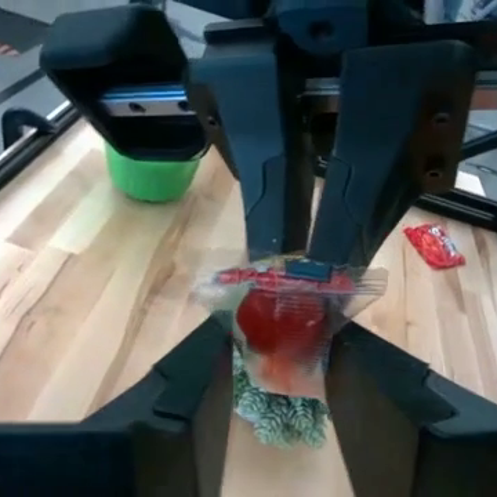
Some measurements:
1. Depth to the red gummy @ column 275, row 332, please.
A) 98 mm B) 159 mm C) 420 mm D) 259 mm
A
